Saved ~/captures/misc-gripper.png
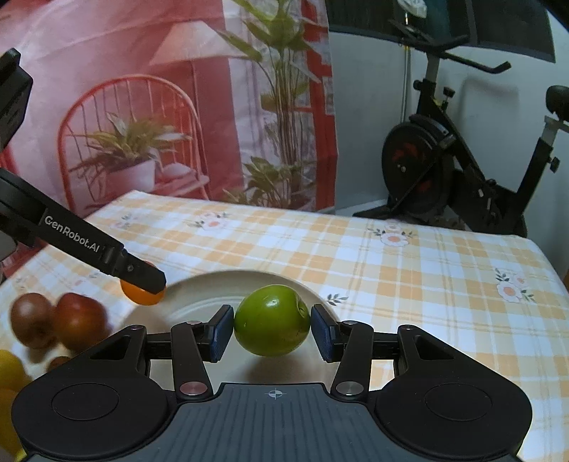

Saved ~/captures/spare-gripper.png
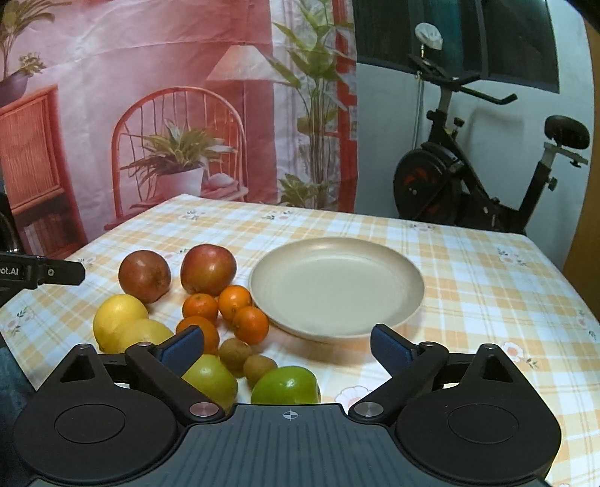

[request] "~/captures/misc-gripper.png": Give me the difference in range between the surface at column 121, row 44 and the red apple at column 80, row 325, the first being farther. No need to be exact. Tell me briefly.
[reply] The surface at column 121, row 44 is farther by 25cm.
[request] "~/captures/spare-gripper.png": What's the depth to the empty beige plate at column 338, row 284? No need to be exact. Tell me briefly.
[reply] 33cm, roughly.
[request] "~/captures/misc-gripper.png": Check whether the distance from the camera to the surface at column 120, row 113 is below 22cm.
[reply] No.
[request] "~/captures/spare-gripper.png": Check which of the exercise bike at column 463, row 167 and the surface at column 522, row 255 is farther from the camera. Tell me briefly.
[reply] The exercise bike at column 463, row 167, by depth.
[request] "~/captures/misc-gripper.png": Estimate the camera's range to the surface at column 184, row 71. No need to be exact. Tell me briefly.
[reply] The depth is 56cm.
